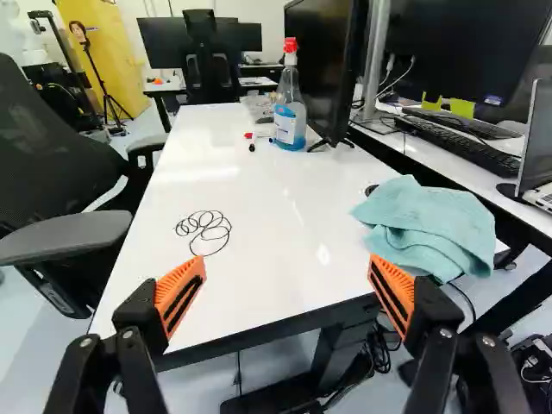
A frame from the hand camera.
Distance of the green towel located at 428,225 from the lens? 298 mm
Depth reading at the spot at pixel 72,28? 2623 mm
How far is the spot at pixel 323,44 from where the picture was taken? 484 mm
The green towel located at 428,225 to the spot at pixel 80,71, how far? 4494 mm
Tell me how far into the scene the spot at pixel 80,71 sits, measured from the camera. 2807 mm
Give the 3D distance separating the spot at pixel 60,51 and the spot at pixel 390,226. 4645 mm
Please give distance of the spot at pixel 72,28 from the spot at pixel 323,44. 4260 mm
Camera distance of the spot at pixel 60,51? 2682 mm
